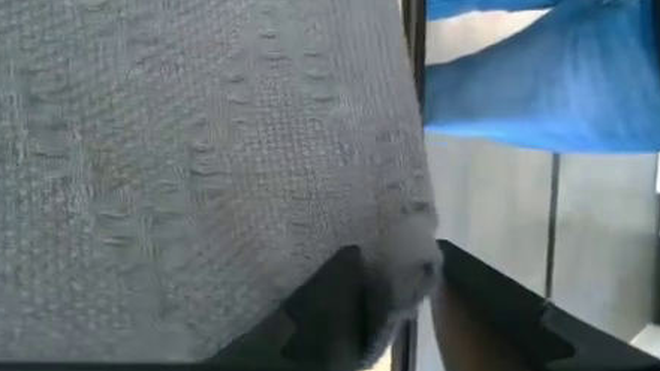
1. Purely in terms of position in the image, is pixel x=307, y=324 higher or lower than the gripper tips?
Lower.
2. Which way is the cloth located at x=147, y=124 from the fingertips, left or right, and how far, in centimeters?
5.9 cm to the left.
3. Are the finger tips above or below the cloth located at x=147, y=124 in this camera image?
Below.
